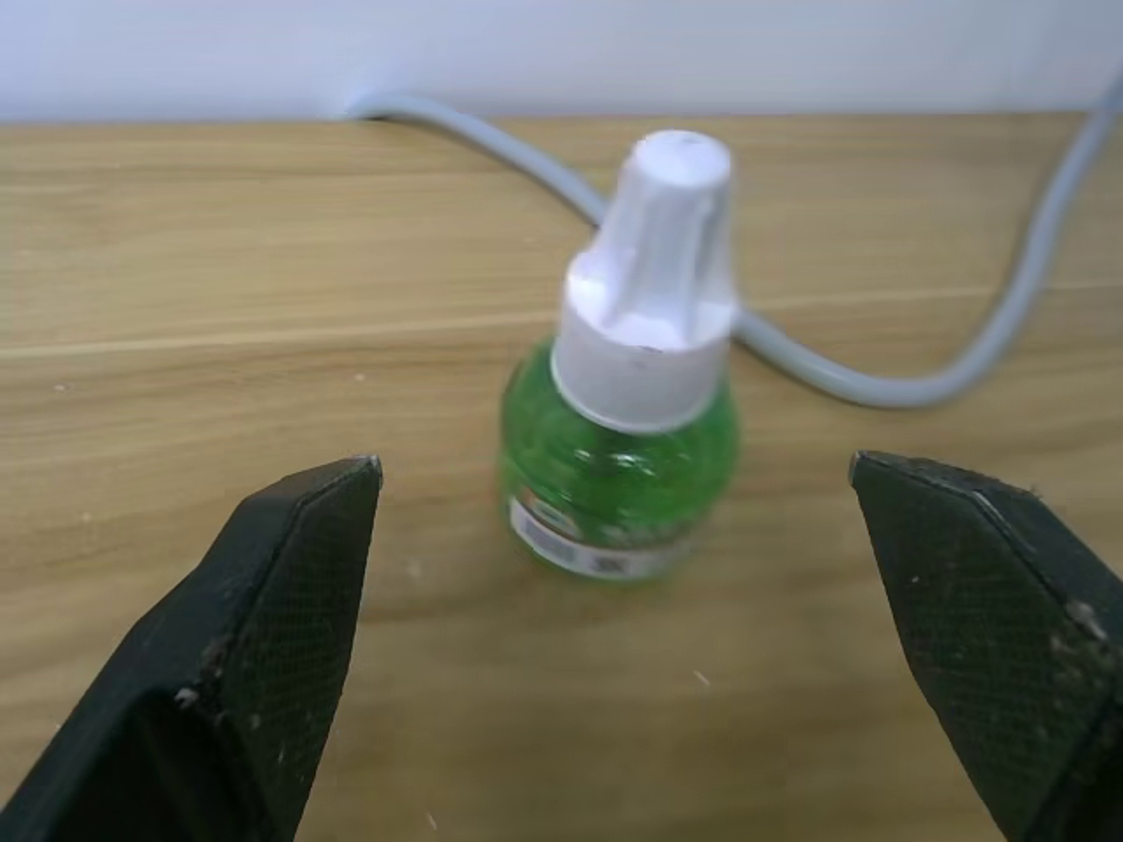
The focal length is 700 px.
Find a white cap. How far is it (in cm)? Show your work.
Position in the image: (650, 311)
Edges: (625, 430), (683, 132)
Size in pixels = sqrt((683 - 625)**2 + (430 - 132)**2) = 304 px
Actual size ~ 4.1 cm
Depth = focal length * actual size / size in pixels = 700 * 4.1 / 304 = 9.4 cm
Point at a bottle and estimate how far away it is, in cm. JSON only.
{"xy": [622, 430], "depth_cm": 10.4}
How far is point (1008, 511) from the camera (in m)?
0.072
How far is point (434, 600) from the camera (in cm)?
12.6
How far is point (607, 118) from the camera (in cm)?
24.2
